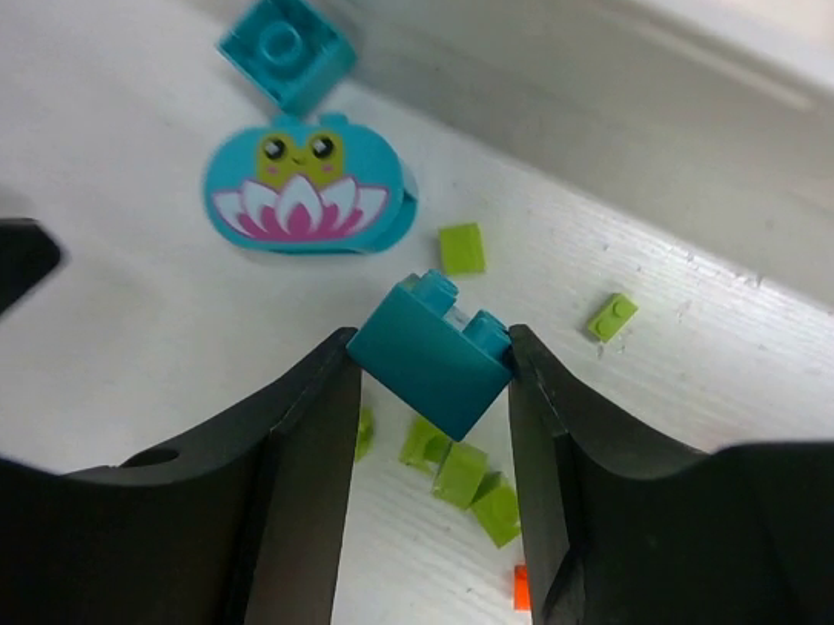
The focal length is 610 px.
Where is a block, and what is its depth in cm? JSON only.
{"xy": [441, 360], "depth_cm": 12.9}
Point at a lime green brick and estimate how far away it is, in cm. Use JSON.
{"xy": [461, 241], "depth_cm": 19.3}
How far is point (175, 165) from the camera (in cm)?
21.9
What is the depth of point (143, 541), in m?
0.05
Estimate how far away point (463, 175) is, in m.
0.21
